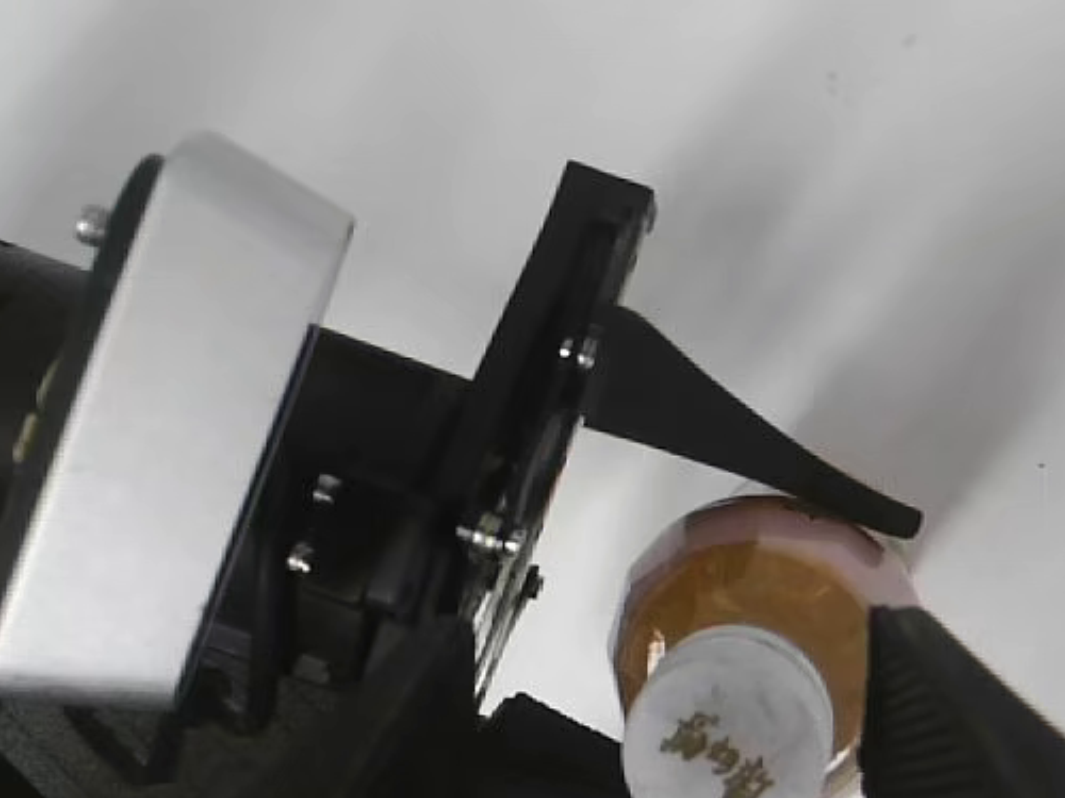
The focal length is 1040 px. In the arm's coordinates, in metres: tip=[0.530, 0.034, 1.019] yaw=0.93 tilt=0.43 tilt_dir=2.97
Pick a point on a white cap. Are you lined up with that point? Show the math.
White cap: at (727, 750)
Going straight down, the gripper lands at: (714, 633)
Offset right in the picture ~ 0.003 m
Offset up in the picture ~ -0.015 m
Picture right, in the arm's axes = (cos(yaw), sin(yaw)) = (cos(0.93), sin(0.93)) = (0.598, 0.802)
Picture up, in the arm's axes = (-sin(yaw), cos(yaw)) = (-0.802, 0.598)
Move = offset right * picture right + offset up * picture up = 0.003 * (0.598, 0.802) + (-0.015) * (-0.802, 0.598) = (0.014, -0.007) m
Goal = tip + move = (0.530, 0.034) + (0.014, -0.007) = (0.544, 0.027) m
Distance to move = sqrt(0.014**2 + (-0.007)**2) = 0.016 m
Lined up (within 0.02 m)? 0.016 < 0.02, so yes
